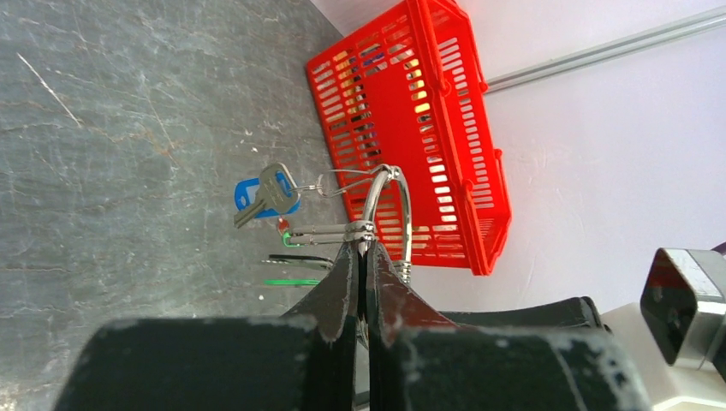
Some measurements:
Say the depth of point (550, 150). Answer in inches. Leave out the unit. 33.4
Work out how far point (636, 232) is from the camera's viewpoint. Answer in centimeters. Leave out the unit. 72.3
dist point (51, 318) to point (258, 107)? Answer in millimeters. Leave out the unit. 351
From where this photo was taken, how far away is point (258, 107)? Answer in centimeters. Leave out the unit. 53.8
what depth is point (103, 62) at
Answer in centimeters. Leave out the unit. 36.2
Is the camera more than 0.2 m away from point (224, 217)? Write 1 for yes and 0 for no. 1
